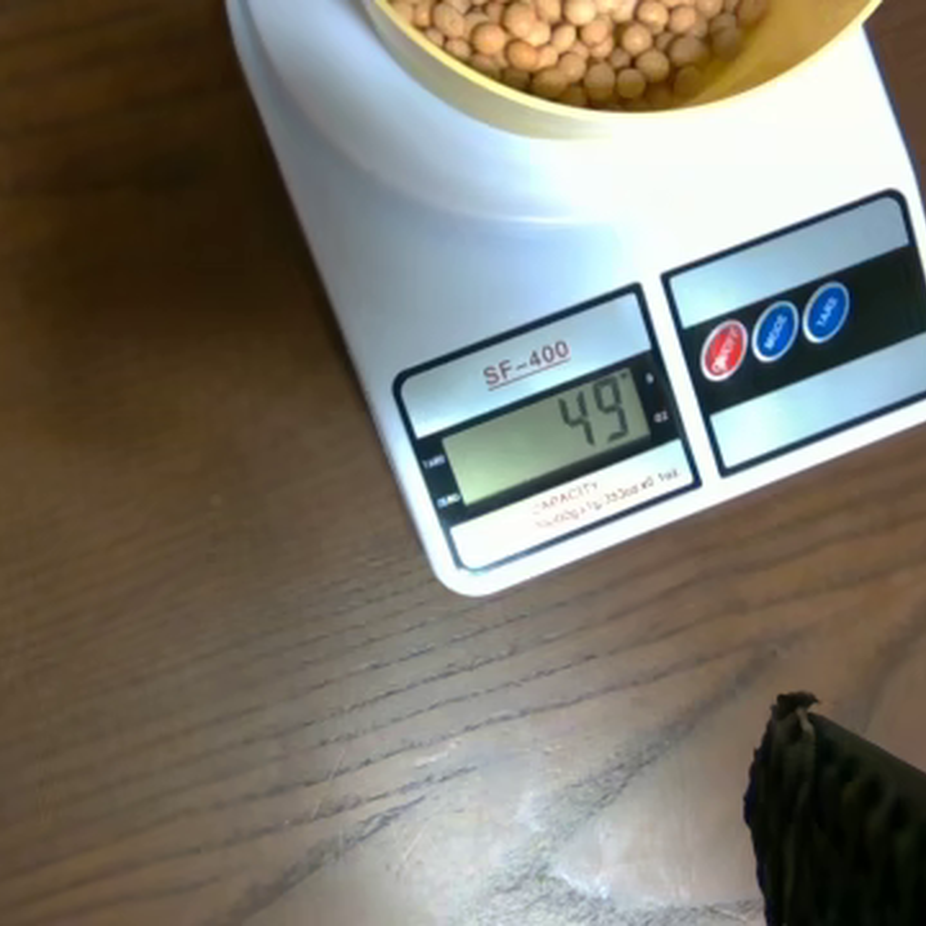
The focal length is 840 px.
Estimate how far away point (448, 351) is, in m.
0.207
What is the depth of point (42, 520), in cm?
22.5
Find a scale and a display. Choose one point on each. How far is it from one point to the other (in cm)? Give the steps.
Scale: at (641, 309), depth ≈ 21.0 cm
Display: at (585, 423), depth ≈ 21.3 cm
Gap in the image plane ≈ 3.1 cm
Depth gap = 21.3 - 21.0 = 0.3 cm
Total distance = √(gap in the image plane² + depth gap²) = √(3.1² + 0.3²) = 3.1 cm
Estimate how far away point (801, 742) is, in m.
0.091
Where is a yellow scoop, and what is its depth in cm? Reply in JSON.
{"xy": [808, 37], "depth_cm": 15.5}
